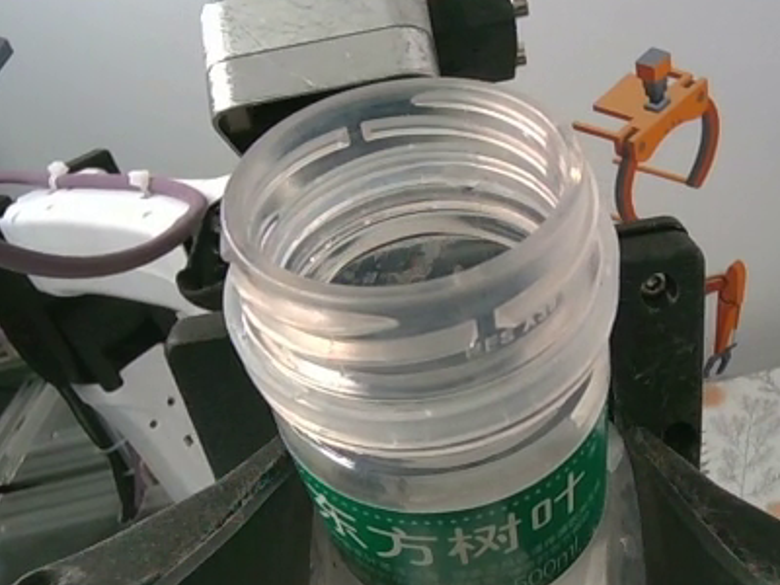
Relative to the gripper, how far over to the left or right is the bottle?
0.7 cm to the left.
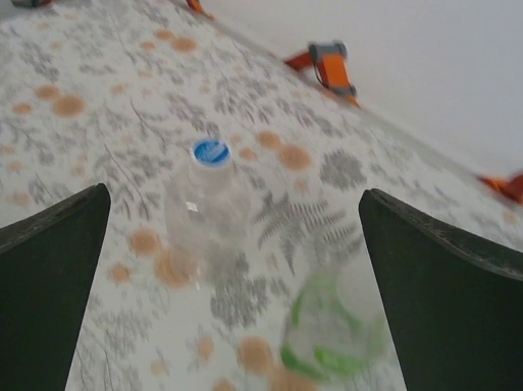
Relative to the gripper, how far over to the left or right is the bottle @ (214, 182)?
1.5 cm to the left.
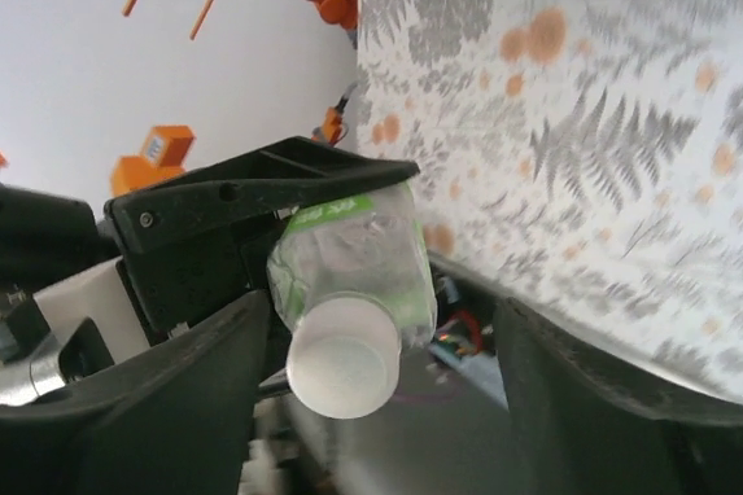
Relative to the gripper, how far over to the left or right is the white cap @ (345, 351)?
0.9 cm to the left.
